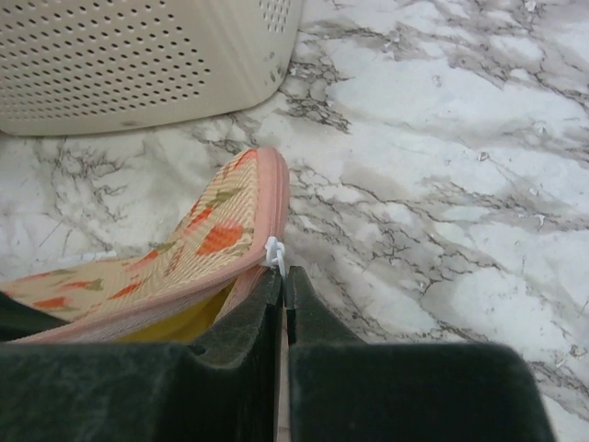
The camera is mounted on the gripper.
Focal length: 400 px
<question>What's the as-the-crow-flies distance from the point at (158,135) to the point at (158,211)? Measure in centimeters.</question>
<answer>Close to 8.3 centimeters.</answer>
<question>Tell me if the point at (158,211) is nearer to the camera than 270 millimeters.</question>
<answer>no</answer>
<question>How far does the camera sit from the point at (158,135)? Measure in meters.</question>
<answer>Estimated at 0.382 meters.</answer>
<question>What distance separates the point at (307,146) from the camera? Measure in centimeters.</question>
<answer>32.8 centimeters from the camera.</answer>
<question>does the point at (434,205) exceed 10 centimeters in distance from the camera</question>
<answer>yes</answer>
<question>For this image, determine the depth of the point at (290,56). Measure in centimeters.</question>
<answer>36.2 centimeters from the camera.</answer>
